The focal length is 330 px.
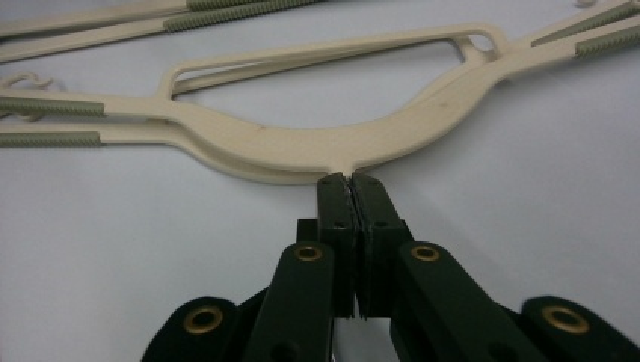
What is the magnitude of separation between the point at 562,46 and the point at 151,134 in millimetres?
181

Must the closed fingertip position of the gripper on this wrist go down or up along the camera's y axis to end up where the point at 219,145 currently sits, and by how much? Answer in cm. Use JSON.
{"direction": "up", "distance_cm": 1.9}

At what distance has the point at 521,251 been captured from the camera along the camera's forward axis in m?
0.110

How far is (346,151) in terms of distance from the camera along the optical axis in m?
0.108

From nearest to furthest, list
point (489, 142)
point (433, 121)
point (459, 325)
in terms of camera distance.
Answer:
point (459, 325), point (433, 121), point (489, 142)

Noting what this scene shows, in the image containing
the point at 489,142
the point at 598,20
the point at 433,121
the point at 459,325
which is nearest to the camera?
the point at 459,325

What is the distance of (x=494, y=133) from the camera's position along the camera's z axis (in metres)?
0.132

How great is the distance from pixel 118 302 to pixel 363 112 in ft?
0.391

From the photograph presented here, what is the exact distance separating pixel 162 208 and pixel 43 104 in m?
0.081

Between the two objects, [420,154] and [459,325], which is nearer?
[459,325]

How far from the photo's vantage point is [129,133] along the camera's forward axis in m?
0.145

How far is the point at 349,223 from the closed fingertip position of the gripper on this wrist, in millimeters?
38

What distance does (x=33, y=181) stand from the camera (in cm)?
14.3

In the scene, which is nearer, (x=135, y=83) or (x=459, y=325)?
(x=459, y=325)

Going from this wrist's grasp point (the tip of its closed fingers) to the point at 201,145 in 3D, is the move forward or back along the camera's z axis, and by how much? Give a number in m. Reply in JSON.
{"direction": "forward", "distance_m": 0.024}

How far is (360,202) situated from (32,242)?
0.133m

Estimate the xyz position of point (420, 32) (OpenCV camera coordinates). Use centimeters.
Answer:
(4.9, -7.1, 15.7)

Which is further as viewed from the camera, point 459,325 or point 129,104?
point 129,104

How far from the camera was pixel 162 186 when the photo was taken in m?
0.135

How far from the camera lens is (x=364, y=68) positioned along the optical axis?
0.156 m

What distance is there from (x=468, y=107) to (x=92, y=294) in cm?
14.8

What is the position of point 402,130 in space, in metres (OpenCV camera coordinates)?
(0.028, -0.017, 0.109)

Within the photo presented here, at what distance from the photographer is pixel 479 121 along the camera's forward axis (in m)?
0.136

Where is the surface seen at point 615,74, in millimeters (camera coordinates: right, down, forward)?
(127, -46, 140)

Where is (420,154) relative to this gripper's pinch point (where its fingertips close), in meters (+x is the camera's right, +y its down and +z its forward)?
(0.030, -0.017, 0.014)

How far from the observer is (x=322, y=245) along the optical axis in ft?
0.230

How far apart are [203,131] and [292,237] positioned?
0.050m
